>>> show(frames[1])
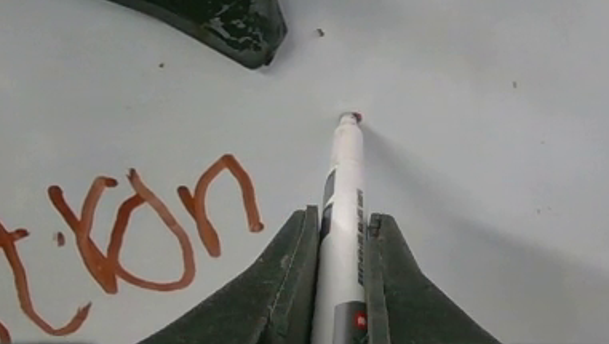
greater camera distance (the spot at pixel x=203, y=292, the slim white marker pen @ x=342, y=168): the spot at pixel x=203, y=292
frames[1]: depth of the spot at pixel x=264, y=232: 210 millimeters
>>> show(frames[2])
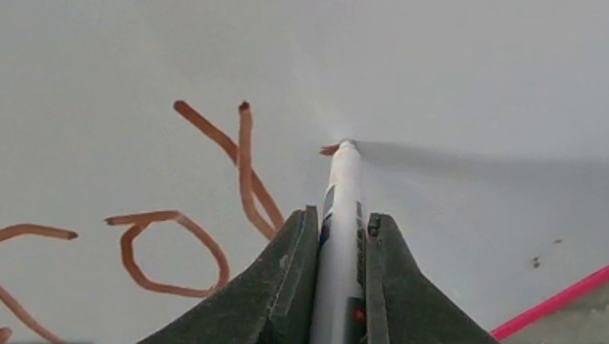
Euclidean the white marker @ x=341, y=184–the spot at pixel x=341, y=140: 31 millimeters
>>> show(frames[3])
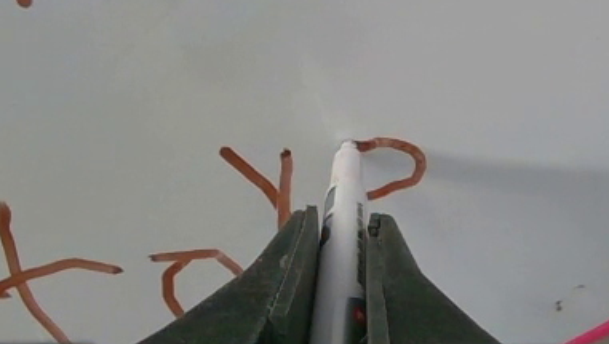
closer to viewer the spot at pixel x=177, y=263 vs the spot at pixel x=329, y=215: the spot at pixel x=329, y=215
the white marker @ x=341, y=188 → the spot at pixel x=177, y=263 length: 72 millimeters
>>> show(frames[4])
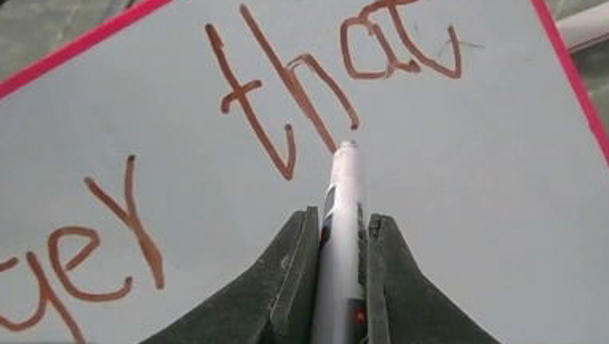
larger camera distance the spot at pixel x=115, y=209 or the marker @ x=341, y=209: the spot at pixel x=115, y=209
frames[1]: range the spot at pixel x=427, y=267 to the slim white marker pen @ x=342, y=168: 65 millimeters
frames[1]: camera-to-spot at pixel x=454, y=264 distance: 211 millimeters
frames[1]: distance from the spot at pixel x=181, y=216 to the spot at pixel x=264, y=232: 25 millimeters
